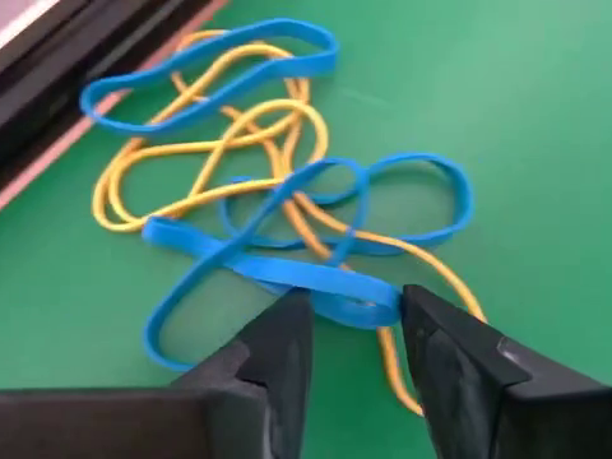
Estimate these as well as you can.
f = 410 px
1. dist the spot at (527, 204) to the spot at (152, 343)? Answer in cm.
The distance is about 12.5 cm.
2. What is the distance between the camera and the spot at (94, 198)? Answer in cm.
Its depth is about 13.0 cm.
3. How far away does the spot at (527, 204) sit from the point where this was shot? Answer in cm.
That's 13.3 cm.
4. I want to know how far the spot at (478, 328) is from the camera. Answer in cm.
7.7 cm or so.
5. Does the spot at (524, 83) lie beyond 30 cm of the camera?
no
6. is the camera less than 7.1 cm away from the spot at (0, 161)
no
